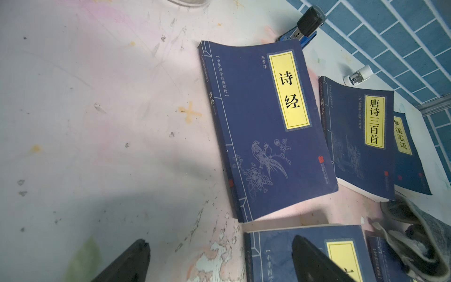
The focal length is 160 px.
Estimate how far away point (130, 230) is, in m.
0.112
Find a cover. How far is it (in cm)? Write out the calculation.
Pixel: (273, 147)
Edge pixels: (248, 46), (288, 206)
Span in pixels = √((288 − 248)² + (206 − 46)²) = 165 px
Real span ≈ 18.2 cm
Depth = focal length × real span ÷ span in pixels = 160 × 18.2 ÷ 165 = 17.6 cm
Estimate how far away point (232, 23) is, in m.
0.229
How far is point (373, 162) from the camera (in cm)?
25.2
